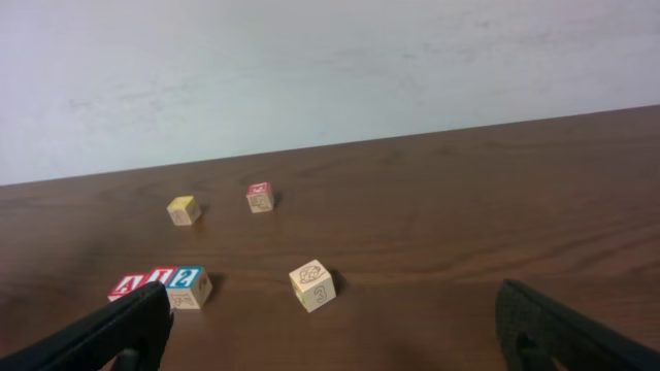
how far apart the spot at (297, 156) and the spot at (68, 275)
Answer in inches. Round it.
Straight line: 15 in.
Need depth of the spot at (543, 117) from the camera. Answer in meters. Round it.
Somewhere near 0.58 m.
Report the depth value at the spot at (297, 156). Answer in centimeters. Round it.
Around 62 cm.
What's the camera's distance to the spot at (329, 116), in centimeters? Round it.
It's roughly 62 cm from the lens.
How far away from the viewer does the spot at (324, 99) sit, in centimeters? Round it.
Estimated at 61 cm.
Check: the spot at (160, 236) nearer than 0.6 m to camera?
yes
